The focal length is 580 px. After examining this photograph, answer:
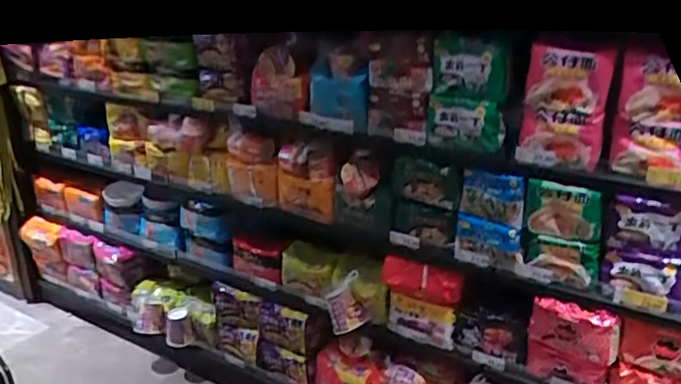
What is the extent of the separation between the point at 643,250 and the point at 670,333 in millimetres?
198

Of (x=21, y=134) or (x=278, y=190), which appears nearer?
(x=278, y=190)

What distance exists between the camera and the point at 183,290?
2123mm

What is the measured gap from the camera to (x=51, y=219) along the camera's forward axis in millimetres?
2411

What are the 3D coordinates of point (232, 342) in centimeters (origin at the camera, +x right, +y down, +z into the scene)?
(-37.3, 51.8, 198.8)

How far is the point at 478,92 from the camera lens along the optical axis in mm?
1317

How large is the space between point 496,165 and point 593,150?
21.6 cm

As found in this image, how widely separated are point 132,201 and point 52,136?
495 mm

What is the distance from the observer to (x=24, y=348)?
220.2 centimetres

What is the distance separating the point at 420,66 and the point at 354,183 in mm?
356

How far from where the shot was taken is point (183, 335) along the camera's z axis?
205.8 centimetres

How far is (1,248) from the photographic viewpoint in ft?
8.114

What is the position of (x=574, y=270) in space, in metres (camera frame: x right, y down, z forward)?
(0.540, 0.180, 1.326)

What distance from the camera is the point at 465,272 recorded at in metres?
1.504

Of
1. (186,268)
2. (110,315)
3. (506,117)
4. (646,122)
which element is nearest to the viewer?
(646,122)

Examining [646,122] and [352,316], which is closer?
[646,122]

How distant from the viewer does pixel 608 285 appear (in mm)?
1302

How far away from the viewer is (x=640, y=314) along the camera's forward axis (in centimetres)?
128.6

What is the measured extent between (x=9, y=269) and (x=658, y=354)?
2.524 metres

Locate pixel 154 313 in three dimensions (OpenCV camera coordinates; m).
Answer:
(-0.688, 0.449, 2.133)

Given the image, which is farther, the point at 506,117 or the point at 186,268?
the point at 186,268

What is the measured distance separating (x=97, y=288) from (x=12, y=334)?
1.214 feet

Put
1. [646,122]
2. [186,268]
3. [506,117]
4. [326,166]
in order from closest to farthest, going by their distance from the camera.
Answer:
[646,122]
[506,117]
[326,166]
[186,268]
